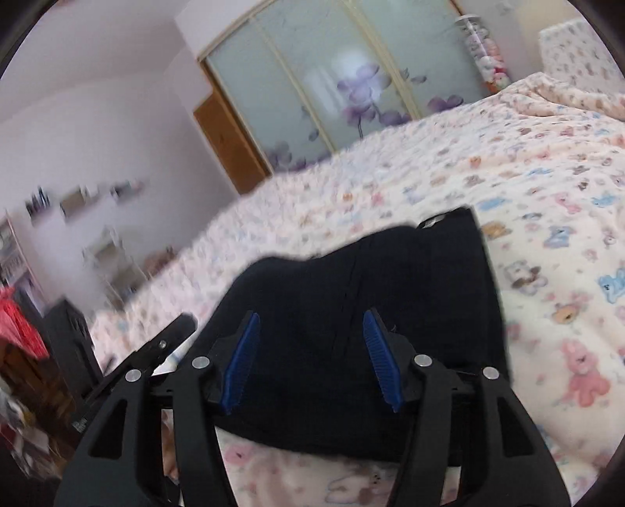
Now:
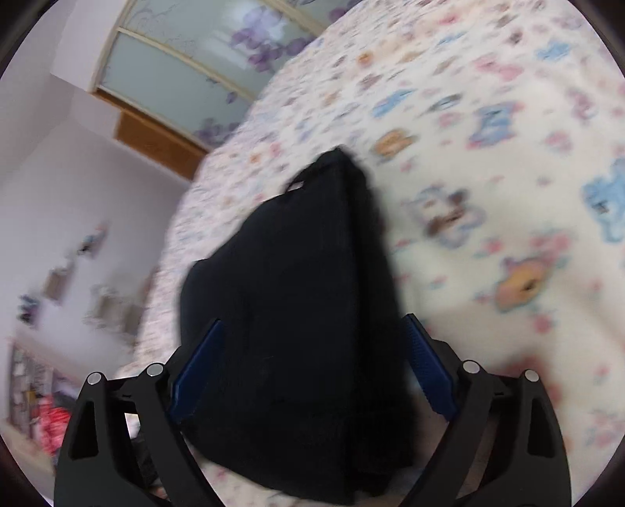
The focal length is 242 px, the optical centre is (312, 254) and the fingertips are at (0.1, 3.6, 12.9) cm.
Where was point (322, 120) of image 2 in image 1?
[431, 194]
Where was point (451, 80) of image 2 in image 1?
[537, 202]
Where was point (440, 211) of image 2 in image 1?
[523, 276]
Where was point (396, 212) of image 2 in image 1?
[495, 270]
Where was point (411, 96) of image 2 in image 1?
[509, 204]
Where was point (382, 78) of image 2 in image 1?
[485, 182]
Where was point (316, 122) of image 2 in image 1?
[425, 193]
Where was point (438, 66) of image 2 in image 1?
[529, 190]
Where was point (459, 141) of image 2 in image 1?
[537, 241]
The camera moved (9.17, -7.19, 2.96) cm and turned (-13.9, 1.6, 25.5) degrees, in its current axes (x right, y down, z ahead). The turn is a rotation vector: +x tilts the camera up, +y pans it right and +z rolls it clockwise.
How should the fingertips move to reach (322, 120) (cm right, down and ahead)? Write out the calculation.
In image 1: (431, 194)
Lens distortion: too large to triangulate
Depth by eye ≈ 28.1 cm
Right of the camera ≈ 1.3 cm
Down from the camera ≈ -17.5 cm
Offset = (right, down, depth) - fingertips = (1.3, -17.5, 28.1) - (0.1, 3.6, 12.9) = (1.2, -21.1, 15.2) cm
If I closed now, would that point be between the fingertips? no
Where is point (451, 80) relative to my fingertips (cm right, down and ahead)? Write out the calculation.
In image 1: (537, 202)
Lens distortion: too large to triangulate
Depth by eye ≈ 13.2 cm
Right of the camera ≈ 11.2 cm
Down from the camera ≈ -14.1 cm
Offset = (right, down, depth) - fingertips = (11.2, -14.1, 13.2) - (0.1, 3.6, 12.9) = (11.1, -17.7, 0.3) cm
If I closed now, would that point be between the fingertips? no
